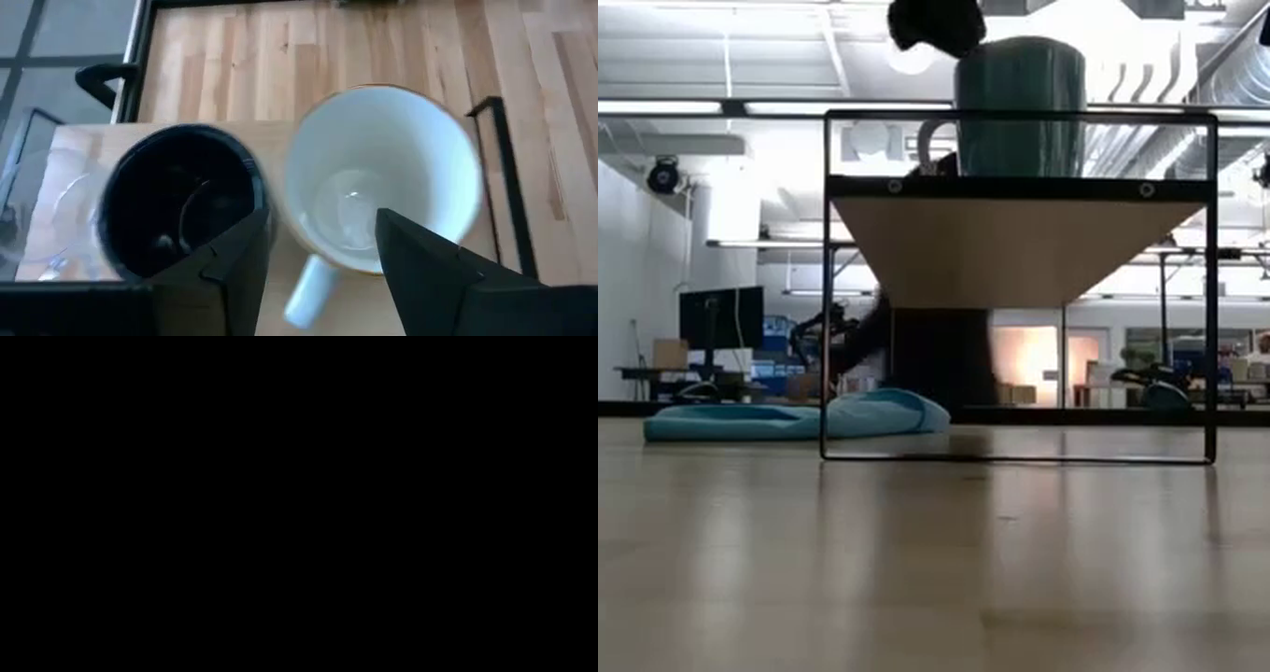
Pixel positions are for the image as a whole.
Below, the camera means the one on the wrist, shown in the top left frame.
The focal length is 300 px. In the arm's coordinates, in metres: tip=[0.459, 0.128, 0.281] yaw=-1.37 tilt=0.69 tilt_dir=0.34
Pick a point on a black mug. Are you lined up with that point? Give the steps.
Black mug: pixel (178, 200)
Going straight down, the gripper lands at: (335, 259)
Error right in the image ≈ -0.126 m
Error up in the image ≈ 0.041 m
Image right, in the arm's axes = (cos(yaw), sin(yaw)) = (cos(-1.37), sin(-1.37)) = (0.199, -0.980)
Image up, in the arm's axes = (-sin(yaw), cos(yaw)) = (0.980, 0.199)
Move = error right × image right + error up × image up = -0.126 × (0.199, -0.980) + 0.041 × (0.980, 0.199) = (0.015, 0.132) m
Goal = tip + move = (0.459, 0.128) + (0.015, 0.132) = (0.474, 0.260) m
Distance to move = √(0.015² + 0.132²) = 0.133 m
Lined up (within 0.02 m)? 0.133 ≥ 0.02, so no
